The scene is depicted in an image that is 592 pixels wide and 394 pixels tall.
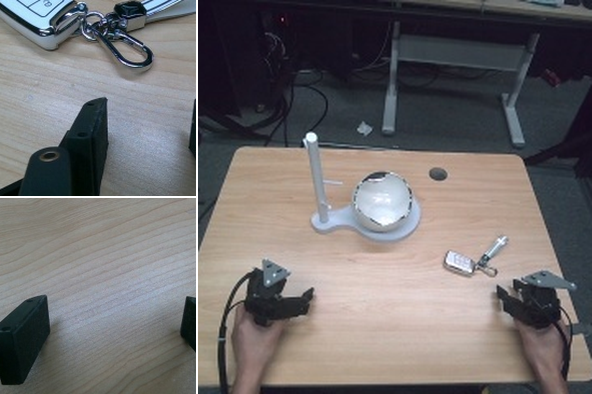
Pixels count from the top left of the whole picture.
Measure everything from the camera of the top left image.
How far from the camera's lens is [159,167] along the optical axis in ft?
0.333

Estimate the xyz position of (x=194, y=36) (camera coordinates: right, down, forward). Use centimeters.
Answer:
(6.0, -3.9, 14.1)

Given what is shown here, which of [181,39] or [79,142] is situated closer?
[79,142]

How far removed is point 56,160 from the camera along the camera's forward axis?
0.214 ft

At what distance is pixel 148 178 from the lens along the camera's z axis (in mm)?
100

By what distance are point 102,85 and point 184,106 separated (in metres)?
0.045

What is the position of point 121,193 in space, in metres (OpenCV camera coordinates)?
(0.010, 0.041, 0.098)

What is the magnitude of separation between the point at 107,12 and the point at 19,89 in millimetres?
76

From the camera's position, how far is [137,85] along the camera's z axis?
0.414 feet

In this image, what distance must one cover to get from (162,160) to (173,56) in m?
0.064

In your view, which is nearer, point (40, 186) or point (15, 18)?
point (40, 186)

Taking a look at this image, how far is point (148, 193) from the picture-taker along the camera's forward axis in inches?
3.79

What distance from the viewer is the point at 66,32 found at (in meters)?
0.142

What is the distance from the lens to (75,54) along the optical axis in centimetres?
14.3

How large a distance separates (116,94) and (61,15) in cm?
5.7

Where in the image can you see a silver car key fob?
(32, 5)

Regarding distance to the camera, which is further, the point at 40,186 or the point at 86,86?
the point at 86,86

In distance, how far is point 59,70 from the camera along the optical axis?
0.450ft
